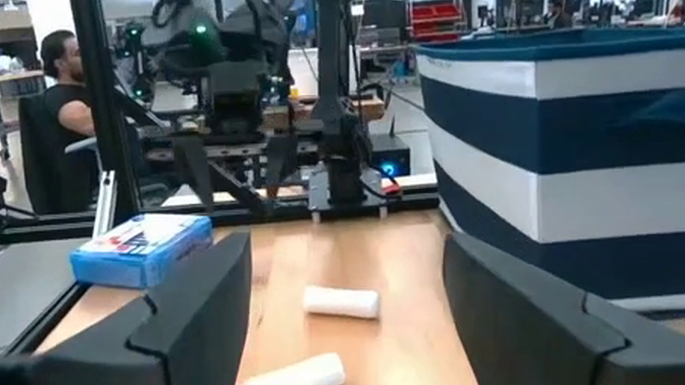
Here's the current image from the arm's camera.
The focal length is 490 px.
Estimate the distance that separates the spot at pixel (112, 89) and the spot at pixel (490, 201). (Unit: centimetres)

56.3

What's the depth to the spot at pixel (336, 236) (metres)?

0.717

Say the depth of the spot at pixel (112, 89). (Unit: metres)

0.714

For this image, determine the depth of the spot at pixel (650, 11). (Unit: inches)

199.6

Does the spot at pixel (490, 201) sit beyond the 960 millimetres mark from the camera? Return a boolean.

False

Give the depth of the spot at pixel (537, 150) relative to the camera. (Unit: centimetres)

40.7

